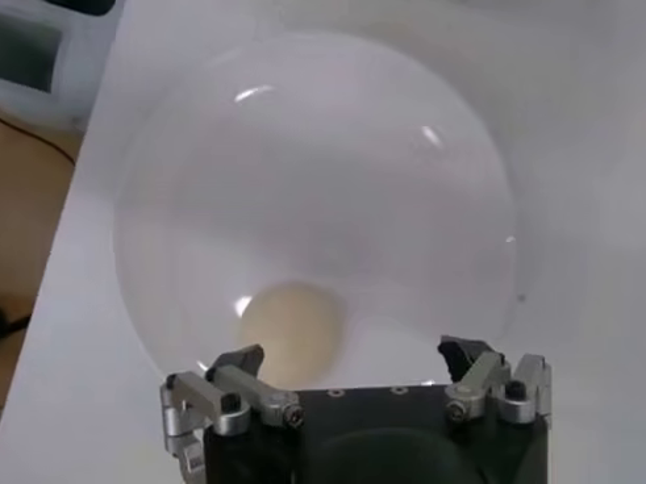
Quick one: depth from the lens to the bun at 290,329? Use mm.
342 mm
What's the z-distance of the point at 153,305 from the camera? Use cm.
34.0 cm
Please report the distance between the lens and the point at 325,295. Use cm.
35.1 cm
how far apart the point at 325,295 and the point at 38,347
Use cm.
22.7 cm
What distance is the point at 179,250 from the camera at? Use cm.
34.3 cm
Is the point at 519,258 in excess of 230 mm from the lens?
yes
